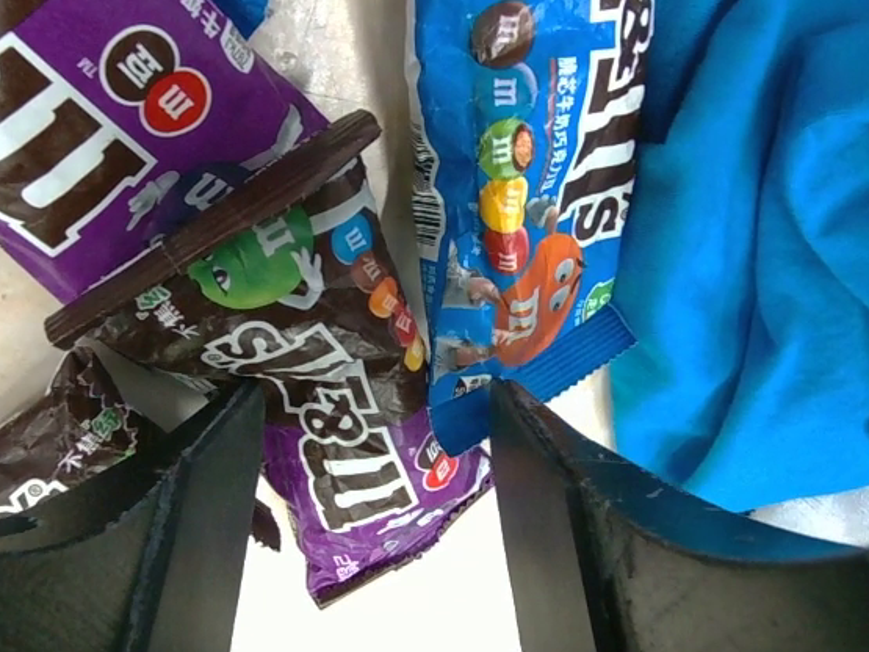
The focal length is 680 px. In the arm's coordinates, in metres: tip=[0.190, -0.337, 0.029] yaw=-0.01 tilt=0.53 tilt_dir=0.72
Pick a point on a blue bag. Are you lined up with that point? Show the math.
Blue bag: pixel (531, 0)
Spot straight below the gripper: (374, 398)
Error right in the picture ≈ 0.024 m
Error up in the picture ≈ 0.080 m
Picture right, in the arm's axes = (cos(yaw), sin(yaw)) = (cos(-0.01), sin(-0.01)) = (1.000, -0.010)
Picture up, in the arm's axes = (-sin(yaw), cos(yaw)) = (0.010, 1.000)
Move = error right × picture right + error up × picture up = 0.024 × (1.000, -0.010) + 0.080 × (0.010, 1.000) = (0.025, 0.080) m
Target = tip + move = (0.190, -0.337) + (0.025, 0.080) = (0.215, -0.257) m
Length of the move = √(0.025² + 0.080²) = 0.084 m
Lined up (within 0.02 m)? 0.084 ≥ 0.02, so no
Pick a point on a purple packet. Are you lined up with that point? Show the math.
Purple packet: pixel (263, 298)
Spot straight below the gripper: (374, 398)
Error right in the picture ≈ -0.024 m
Error up in the picture ≈ 0.035 m
Picture right, in the arm's axes = (cos(yaw), sin(yaw)) = (cos(-0.01), sin(-0.01)) = (1.000, -0.010)
Picture up, in the arm's axes = (-sin(yaw), cos(yaw)) = (0.010, 1.000)
Move = error right × picture right + error up × picture up = -0.024 × (1.000, -0.010) + 0.035 × (0.010, 1.000) = (-0.024, 0.035) m
Target = tip + move = (0.190, -0.337) + (-0.024, 0.035) = (0.166, -0.302) m
Length of the move = √((-0.024)² + 0.035²) = 0.042 m
Lined up (within 0.02 m)? 0.042 ≥ 0.02, so no
